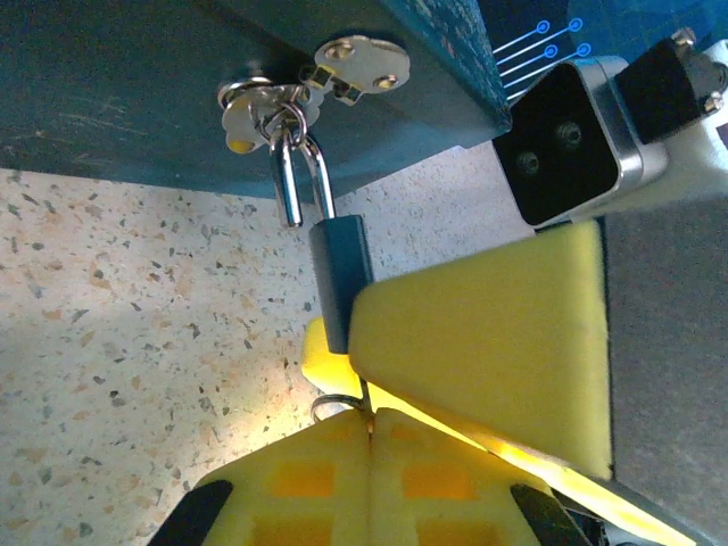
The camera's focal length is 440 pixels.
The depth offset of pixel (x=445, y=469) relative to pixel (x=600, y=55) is -538 mm.
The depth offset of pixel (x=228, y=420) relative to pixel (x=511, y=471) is 43 mm.
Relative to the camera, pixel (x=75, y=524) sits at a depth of 77 mm.
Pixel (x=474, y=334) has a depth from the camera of 64 mm.
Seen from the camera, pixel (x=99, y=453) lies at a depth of 83 mm.
